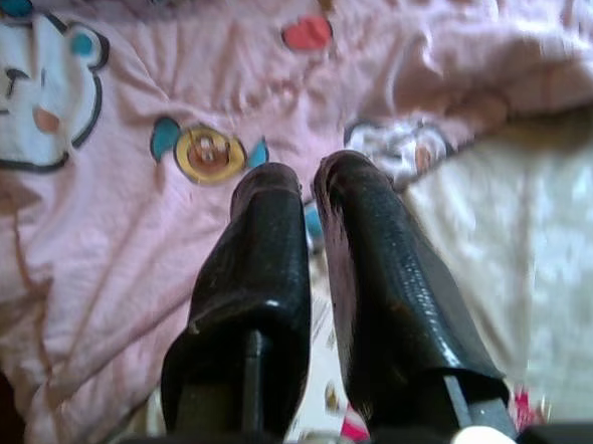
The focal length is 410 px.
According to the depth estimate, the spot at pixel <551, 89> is 17 inches from the camera.
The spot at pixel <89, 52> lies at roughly 17 inches from the camera.
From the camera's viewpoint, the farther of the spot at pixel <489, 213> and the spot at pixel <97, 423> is the spot at pixel <489, 213>.
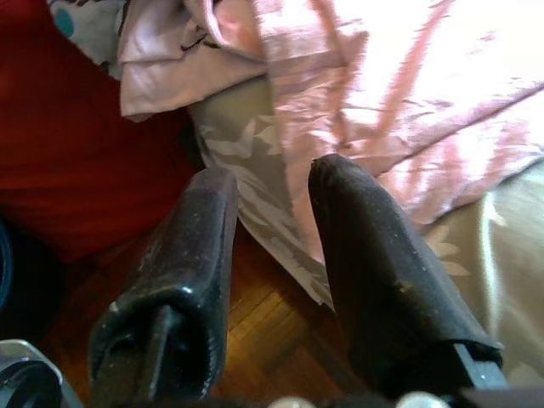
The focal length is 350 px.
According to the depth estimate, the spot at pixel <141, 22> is 12 inches from the camera.
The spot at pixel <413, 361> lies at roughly 3 inches from the camera.
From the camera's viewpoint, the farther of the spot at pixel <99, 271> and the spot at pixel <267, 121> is the spot at pixel <99, 271>.
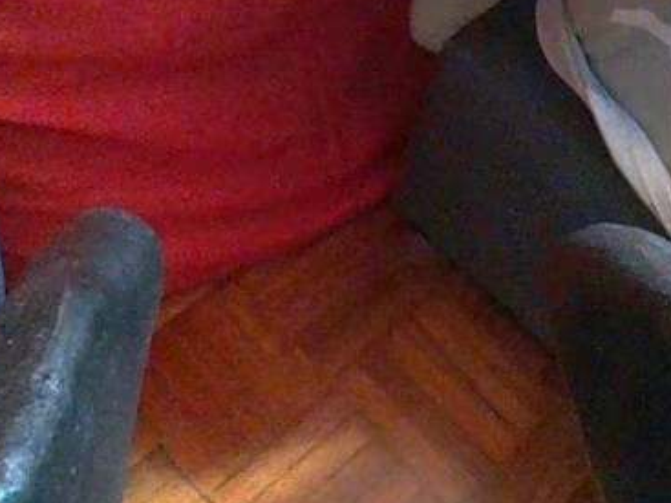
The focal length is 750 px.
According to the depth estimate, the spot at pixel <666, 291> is 3 inches from the camera.
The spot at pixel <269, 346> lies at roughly 23 inches from the camera.
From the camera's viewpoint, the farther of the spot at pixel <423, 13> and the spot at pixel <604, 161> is the spot at pixel <423, 13>.
